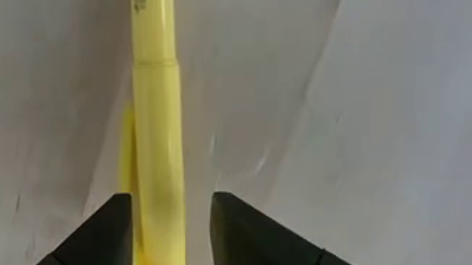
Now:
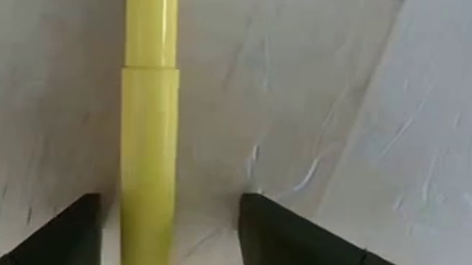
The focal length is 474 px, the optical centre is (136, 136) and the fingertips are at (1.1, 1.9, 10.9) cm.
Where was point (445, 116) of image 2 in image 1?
[369, 112]
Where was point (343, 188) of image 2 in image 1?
[289, 176]
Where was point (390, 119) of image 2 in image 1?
[326, 115]
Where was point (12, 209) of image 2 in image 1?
[1, 203]
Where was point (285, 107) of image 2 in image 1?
[242, 103]
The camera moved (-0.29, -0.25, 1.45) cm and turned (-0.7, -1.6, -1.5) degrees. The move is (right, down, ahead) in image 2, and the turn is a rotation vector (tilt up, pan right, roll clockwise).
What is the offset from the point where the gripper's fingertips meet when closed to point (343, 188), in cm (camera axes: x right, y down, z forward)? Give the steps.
Same point in image 1: (289, 176)
Lens distortion: small
Corrected for the turn = (289, 176) rotated by (0.7, 1.6, 1.5) degrees = (303, 175)
Disparity in x = 303 − 343 = -40 px
Pixels from centre = 303 − 136 = 167 px
Depth = (focal length × move right − pixels from centre × move ahead) / disparity = (474 × (-0.29) − 167 × 1.45) / (-40) = (-137.46 − 242.15) / (-40) = -379.61 / (-40) = 9.5 cm
Right of the camera = (x − centre x) × depth / focal length = (343 − 136) × 9.5 / 474 = 4.1 cm
Down from the camera = (y − centre y) × depth / focal length = (188 − 136) × 9.5 / 474 = 1.0 cm
From the fingertips = (right, down, depth) − fingertips = (4.1, 1.0, 9.5) − (1.1, 1.9, 10.9) = (3.0, -0.9, -1.4) cm
Between the fingers? maybe
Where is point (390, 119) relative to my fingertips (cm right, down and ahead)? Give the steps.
Same point in image 1: (326, 115)
Lens distortion: small
Corrected for the turn = (326, 115) rotated by (0.7, 1.6, 1.5) degrees = (342, 114)
Disparity in x = 342 − 390 = -48 px
Pixels from centre = 342 − 136 = 206 px
Depth = (focal length × move right − pixels from centre × move ahead) / disparity = (474 × (-0.29) − 206 × 1.45) / (-48) = (-137.46 − 298.7) / (-48) = -436.16 / (-48) = 9.1 cm
Right of the camera = (x − centre x) × depth / focal length = (390 − 136) × 9.1 / 474 = 4.9 cm
Down from the camera = (y − centre y) × depth / focal length = (119 − 136) × 9.1 / 474 = -0.3 cm
From the fingertips = (right, down, depth) − fingertips = (4.9, -0.3, 9.1) − (1.1, 1.9, 10.9) = (3.8, -2.2, -1.8) cm
Between the fingers? no
